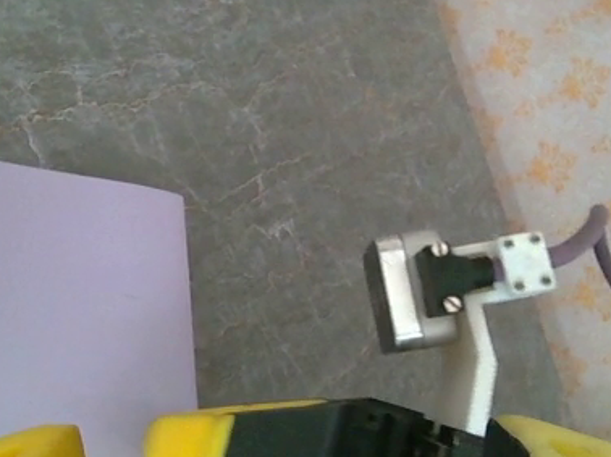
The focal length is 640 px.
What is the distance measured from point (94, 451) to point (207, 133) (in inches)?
6.88

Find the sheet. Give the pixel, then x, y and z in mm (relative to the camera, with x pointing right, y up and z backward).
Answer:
(68, 296), at (-91, -26, -241)

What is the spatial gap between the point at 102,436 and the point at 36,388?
1.33 inches

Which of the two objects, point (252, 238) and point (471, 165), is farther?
point (471, 165)

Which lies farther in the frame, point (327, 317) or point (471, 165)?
point (471, 165)

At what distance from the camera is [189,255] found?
30.6 centimetres

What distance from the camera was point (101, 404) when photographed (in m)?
0.242

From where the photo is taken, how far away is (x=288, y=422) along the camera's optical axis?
0.197 metres

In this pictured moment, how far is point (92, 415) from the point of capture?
23.8cm

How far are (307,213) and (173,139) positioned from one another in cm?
10.4

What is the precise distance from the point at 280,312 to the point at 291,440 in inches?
5.87

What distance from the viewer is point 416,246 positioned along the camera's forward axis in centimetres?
22.3

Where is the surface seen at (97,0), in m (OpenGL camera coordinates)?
(-0.104, 0.114, -0.312)

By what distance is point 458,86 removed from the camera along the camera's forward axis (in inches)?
26.14

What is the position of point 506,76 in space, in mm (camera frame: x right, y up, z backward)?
(230, 174, -734)

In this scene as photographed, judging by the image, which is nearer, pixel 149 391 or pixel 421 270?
pixel 421 270

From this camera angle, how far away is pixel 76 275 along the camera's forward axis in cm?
24.6

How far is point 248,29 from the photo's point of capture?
405 mm
